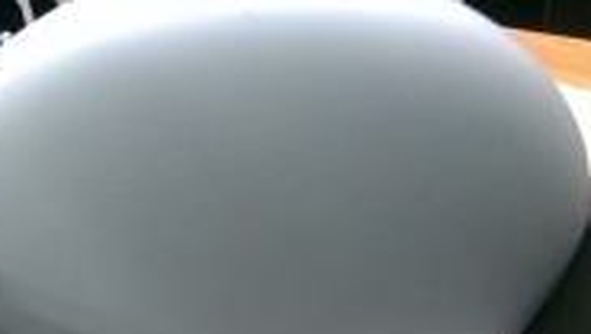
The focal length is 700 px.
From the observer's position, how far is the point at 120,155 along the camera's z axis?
0.067 meters

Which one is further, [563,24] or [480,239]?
[563,24]

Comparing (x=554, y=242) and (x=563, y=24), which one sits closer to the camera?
(x=554, y=242)

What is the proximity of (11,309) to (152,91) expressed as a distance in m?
0.031

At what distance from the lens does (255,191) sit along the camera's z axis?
7.0 cm

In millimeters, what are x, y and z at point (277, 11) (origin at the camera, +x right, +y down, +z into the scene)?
(-2, -15, 66)

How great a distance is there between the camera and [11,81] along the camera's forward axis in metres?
0.066

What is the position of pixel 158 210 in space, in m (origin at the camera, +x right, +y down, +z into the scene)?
(-0.014, 0.004, 0.069)

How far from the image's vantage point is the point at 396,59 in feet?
0.227

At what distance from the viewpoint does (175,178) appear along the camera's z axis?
68mm

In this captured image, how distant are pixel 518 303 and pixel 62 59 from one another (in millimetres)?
59

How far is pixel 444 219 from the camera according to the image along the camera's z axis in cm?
7.6

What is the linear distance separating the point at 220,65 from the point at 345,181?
0.056 feet

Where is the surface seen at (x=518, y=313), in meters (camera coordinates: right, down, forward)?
(0.026, 0.017, 0.089)

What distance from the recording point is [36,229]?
7.0 centimetres

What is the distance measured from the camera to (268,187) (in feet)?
0.230

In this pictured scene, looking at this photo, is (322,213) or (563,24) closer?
(322,213)

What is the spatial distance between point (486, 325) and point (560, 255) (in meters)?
0.012

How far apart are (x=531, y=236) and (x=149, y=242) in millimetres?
42

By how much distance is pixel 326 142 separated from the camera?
2.73 inches
